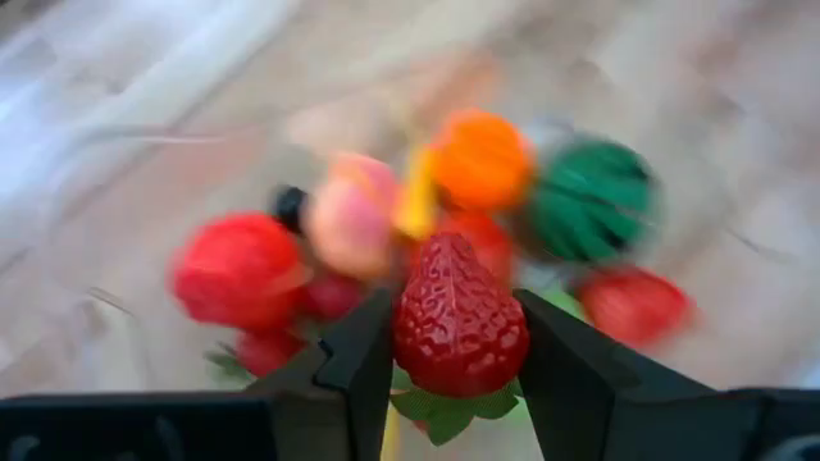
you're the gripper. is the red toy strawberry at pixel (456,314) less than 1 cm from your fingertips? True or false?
False

